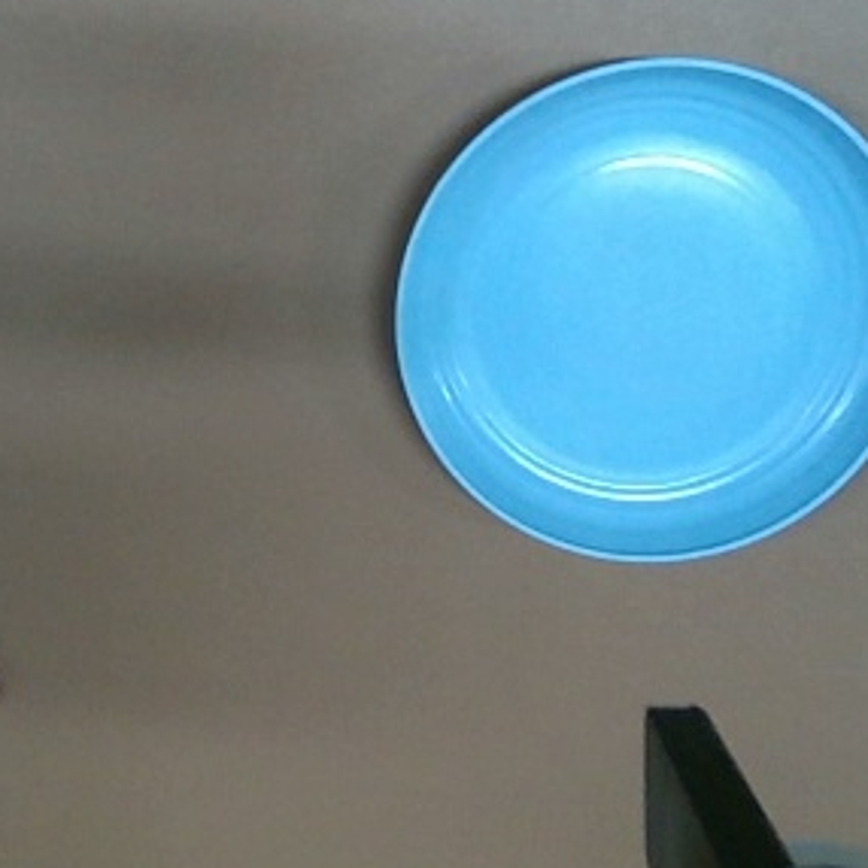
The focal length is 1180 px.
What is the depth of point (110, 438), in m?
0.490
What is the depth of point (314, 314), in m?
0.472
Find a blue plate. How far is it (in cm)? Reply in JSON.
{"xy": [660, 323], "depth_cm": 46.0}
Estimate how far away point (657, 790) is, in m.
0.139
